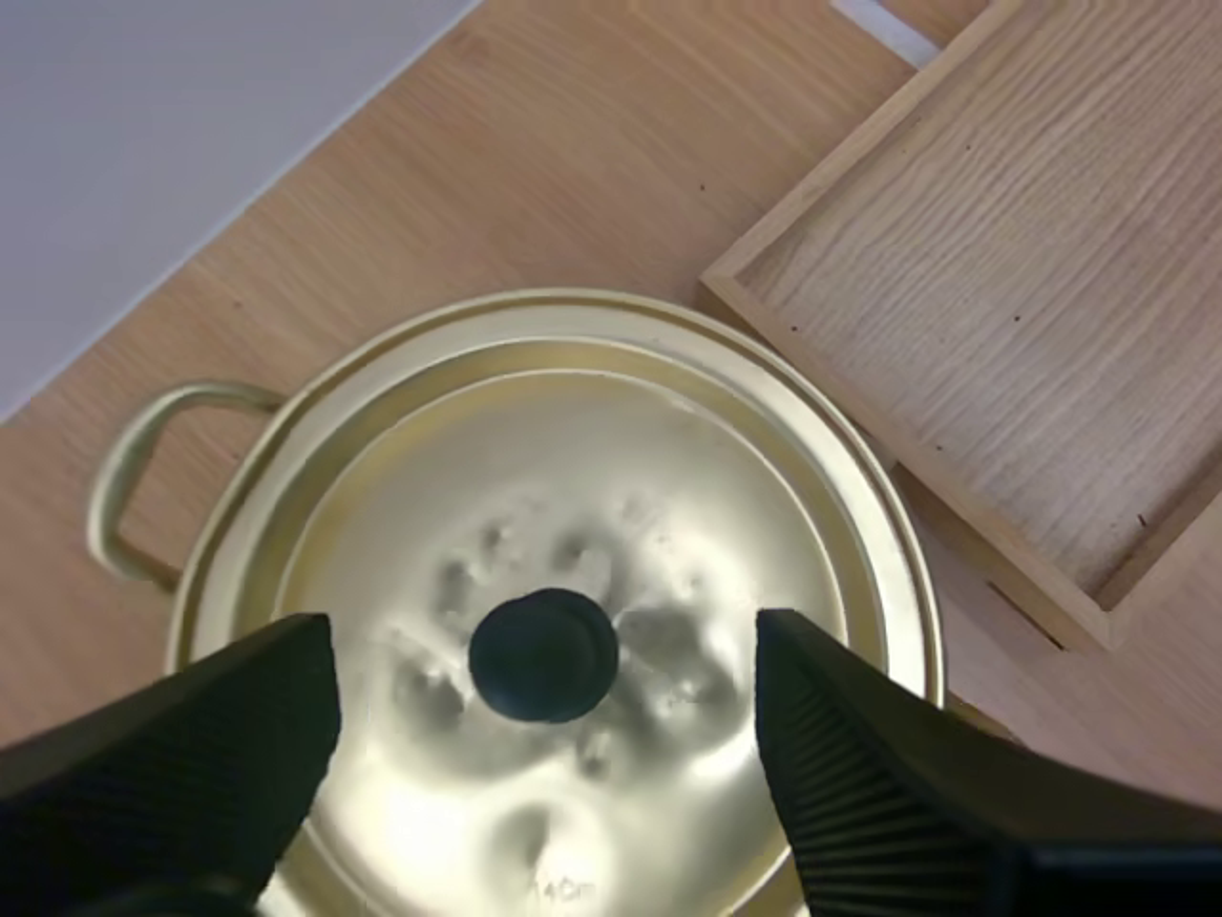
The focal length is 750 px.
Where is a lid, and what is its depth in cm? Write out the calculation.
Pixel: (604, 449)
Edges: (180, 603), (932, 603)
Span in the image = 932 - 180 = 752 px
Physical span ≈ 16.8 cm
Distance = focal length · physical span / span in the image = 750 · 16.8 / 752 = 16.8 cm
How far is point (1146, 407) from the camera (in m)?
0.232
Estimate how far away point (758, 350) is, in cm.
17.3
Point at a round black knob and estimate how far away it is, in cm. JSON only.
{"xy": [545, 650], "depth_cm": 13.8}
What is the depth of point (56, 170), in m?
0.279
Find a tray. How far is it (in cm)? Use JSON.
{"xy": [990, 276], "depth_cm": 24.2}
